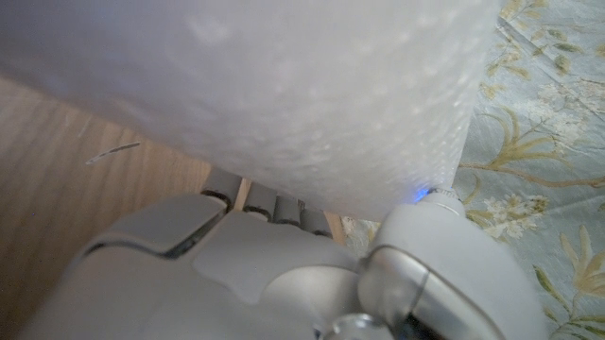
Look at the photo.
how far is point [548, 186] from point [116, 215] in real life Answer: My estimate is 23.1 in.
Let me know the depth of point [542, 267]. Answer: Approximately 13.6 in.
If I drew a straight line from point [542, 267] to point [495, 189], how long would it be? Answer: It's about 5.2 in.
Which is further into the scene, point [76, 227] or point [548, 186]? Answer: I think point [548, 186].
